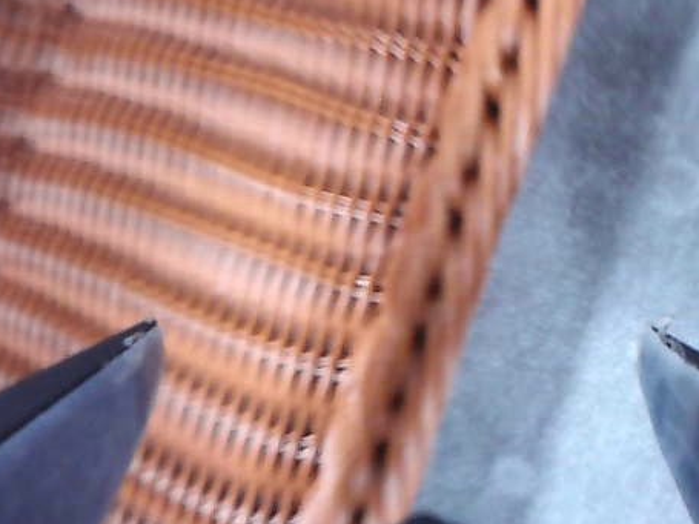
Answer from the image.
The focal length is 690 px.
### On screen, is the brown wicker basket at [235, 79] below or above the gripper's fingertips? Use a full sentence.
The brown wicker basket at [235, 79] appears above the gripper's fingertips in the 2D image.

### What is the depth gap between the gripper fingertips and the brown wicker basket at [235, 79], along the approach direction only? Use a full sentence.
The axial distance from the jaws to the brown wicker basket is 89 millimetres.

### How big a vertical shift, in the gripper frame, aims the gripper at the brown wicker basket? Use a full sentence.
Viewed through the wrist-mounted camera, the brown wicker basket is displaced vertically from the gripper's boresight by 34 millimetres up.

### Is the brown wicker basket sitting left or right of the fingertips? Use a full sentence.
Relative to my fingers, the brown wicker basket is on my left.

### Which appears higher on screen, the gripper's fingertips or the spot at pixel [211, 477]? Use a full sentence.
In the picture, the gripper's fingertips appear higher than the spot at pixel [211, 477].

